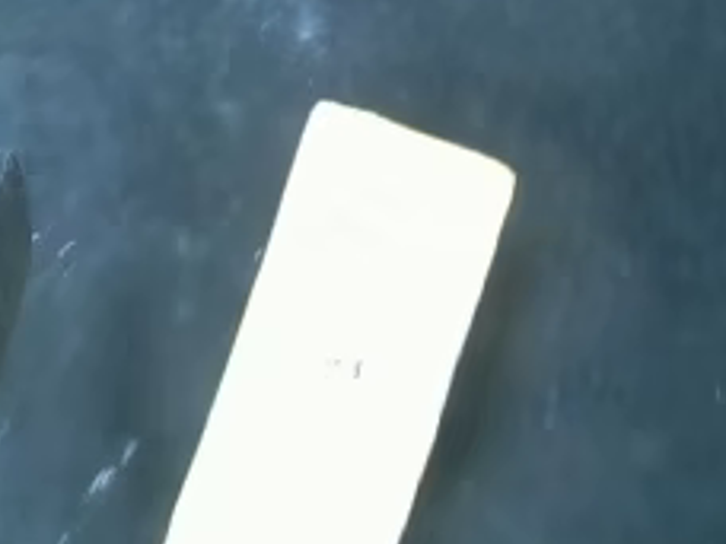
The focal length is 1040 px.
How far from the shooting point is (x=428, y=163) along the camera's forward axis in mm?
125

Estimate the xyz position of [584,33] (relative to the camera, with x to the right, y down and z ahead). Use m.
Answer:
(0.033, -0.036, 0.156)

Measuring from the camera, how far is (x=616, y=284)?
0.520 feet

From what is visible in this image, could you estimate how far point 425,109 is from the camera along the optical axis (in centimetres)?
15.5

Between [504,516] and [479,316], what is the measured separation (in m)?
0.03

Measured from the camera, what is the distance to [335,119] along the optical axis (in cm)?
12.6

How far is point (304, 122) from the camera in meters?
0.15

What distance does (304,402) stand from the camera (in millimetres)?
125

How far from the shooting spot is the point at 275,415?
0.12m

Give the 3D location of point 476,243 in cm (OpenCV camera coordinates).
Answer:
(1.4, -0.4, 12.6)

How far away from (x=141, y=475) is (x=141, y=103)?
56mm

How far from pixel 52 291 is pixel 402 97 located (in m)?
0.06

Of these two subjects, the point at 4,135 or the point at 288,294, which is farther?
the point at 4,135

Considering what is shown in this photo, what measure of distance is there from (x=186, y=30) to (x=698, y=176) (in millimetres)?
80

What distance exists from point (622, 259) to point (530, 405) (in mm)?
26

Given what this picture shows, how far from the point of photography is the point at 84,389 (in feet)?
0.51

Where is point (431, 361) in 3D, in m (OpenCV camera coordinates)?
(0.008, 0.011, 0.126)

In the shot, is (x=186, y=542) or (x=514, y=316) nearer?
(x=186, y=542)

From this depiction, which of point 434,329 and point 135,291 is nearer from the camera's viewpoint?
point 434,329

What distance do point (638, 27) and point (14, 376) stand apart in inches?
4.24

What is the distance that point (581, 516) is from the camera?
16.0 centimetres
